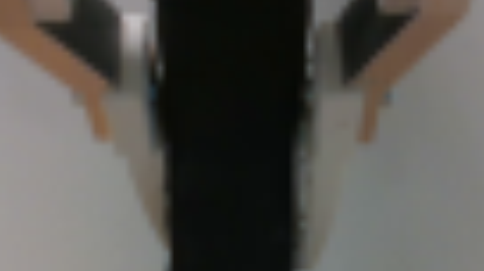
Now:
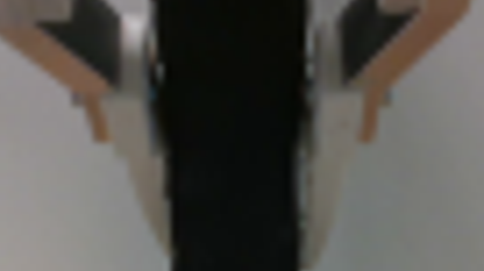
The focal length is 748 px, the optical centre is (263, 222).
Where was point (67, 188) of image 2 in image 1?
out of view
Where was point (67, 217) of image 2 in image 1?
out of view
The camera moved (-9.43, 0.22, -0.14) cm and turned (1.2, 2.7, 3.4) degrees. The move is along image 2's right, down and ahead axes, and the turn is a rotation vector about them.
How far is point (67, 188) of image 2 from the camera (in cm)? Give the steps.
Same point in image 1: out of view, so can't triangulate
Depth by eye ≈ 28.3 cm
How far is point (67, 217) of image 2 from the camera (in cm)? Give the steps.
Same point in image 1: out of view, so can't triangulate
Depth by eye ≈ 28.5 cm
